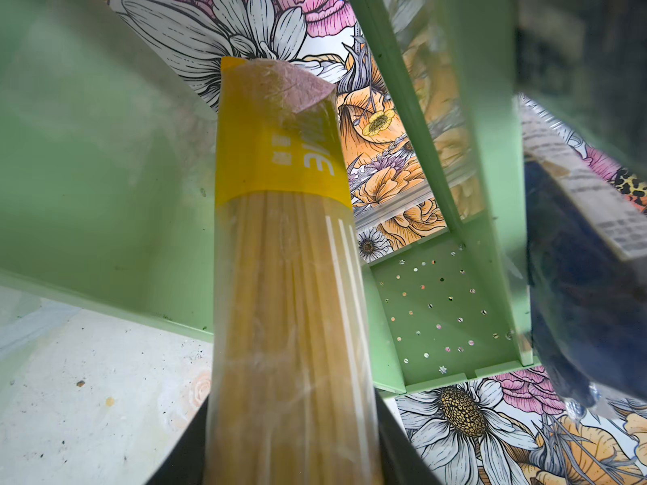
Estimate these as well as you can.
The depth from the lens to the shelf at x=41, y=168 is 10.2 centimetres.
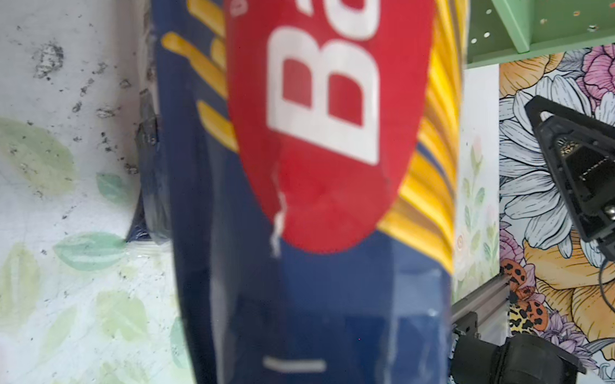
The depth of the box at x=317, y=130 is 4.7 centimetres.
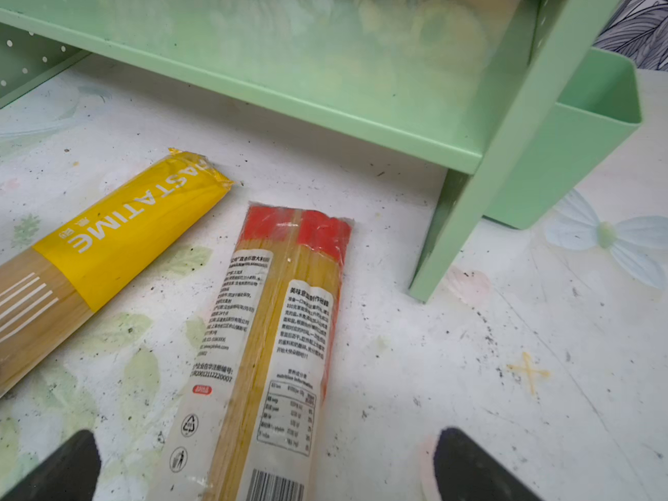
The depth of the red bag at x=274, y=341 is 20.5 centimetres.
